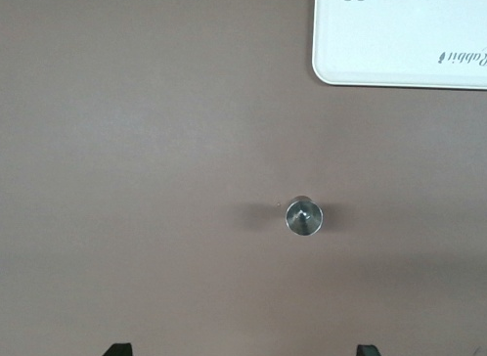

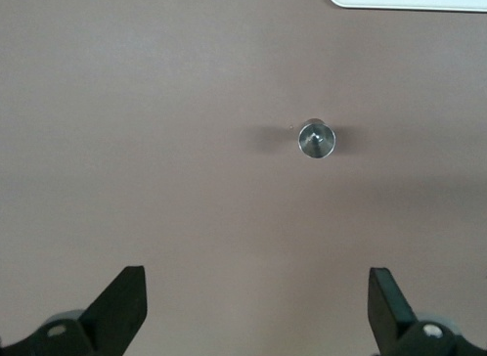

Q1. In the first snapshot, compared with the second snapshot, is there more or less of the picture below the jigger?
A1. Less.

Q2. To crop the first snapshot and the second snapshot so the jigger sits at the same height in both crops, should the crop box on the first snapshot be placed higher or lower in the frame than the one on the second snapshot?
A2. Lower.

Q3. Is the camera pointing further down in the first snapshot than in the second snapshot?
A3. No.

